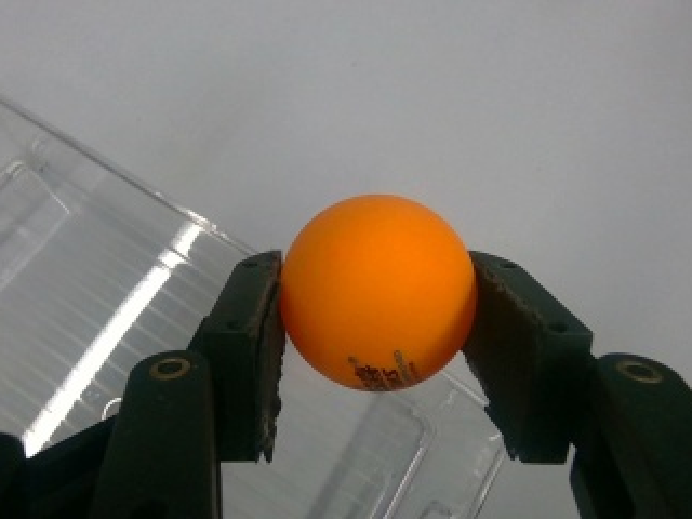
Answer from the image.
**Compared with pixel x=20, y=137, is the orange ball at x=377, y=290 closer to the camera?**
yep

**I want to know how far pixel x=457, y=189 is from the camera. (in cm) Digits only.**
27

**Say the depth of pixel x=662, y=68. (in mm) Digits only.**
312

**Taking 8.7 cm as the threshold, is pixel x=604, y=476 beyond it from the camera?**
nope

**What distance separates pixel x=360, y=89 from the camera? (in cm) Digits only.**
28

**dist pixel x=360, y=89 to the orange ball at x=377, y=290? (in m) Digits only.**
0.23

